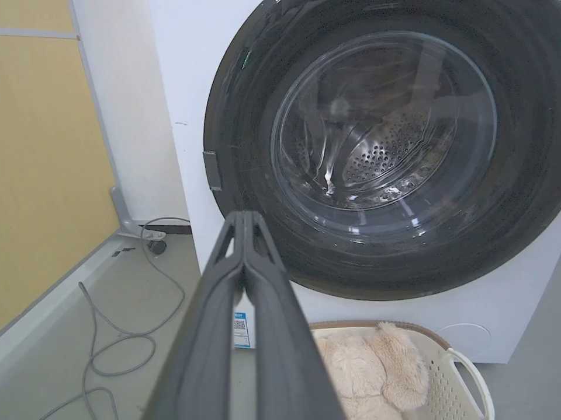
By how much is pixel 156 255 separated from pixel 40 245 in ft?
1.269

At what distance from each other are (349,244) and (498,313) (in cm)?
31.3

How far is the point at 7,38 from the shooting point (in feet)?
1.962

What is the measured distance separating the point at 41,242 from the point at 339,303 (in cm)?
82.5

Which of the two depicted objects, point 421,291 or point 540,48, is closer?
point 540,48

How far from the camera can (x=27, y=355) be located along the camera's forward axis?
67.6 cm

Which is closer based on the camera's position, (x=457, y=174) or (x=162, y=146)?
(x=457, y=174)

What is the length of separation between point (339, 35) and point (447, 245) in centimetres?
33.8

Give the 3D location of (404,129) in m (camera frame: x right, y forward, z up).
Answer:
(0.191, 0.457, 0.124)

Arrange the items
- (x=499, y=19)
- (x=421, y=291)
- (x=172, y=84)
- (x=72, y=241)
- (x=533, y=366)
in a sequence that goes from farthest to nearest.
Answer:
(x=72, y=241) → (x=533, y=366) → (x=421, y=291) → (x=172, y=84) → (x=499, y=19)

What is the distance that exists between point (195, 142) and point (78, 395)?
2.072ft

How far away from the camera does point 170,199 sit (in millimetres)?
1115

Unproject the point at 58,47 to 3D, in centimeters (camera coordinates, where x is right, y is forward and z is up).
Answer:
(-65.0, 74.8, 48.0)

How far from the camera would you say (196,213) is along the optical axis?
1.603 feet

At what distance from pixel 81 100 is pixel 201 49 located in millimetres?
742

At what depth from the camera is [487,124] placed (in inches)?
15.97

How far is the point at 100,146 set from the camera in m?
0.966

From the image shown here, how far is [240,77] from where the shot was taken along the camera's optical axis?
14.34 inches

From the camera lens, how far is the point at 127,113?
955 mm

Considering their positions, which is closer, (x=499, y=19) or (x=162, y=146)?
(x=499, y=19)

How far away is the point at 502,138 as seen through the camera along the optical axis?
39.3 cm

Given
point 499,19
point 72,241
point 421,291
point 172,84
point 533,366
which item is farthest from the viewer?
point 72,241

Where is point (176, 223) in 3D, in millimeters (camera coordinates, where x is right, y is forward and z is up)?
(-432, 1162, -56)
